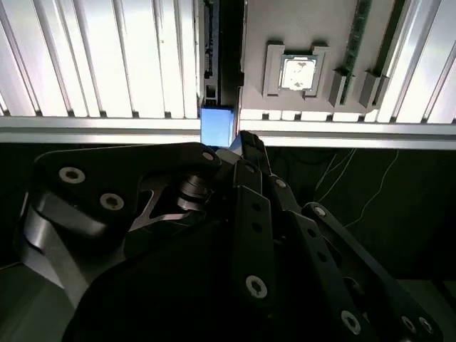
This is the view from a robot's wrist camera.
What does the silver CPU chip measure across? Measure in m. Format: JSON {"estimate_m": 0.035}
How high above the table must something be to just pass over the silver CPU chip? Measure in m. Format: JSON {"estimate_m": 0.021}
